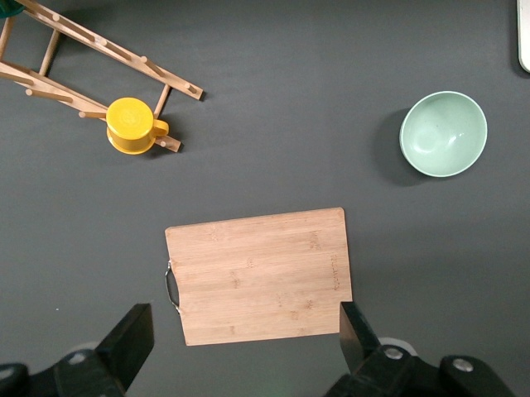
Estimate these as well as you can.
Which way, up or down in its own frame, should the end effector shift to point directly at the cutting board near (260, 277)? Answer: Down.
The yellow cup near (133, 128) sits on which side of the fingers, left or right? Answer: Left.
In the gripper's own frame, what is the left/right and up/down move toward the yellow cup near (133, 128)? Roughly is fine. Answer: 19 centimetres to the left and 14 centimetres up.
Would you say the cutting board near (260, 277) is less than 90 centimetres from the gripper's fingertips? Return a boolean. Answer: True
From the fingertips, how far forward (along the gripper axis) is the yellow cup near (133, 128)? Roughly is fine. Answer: 33 centimetres.
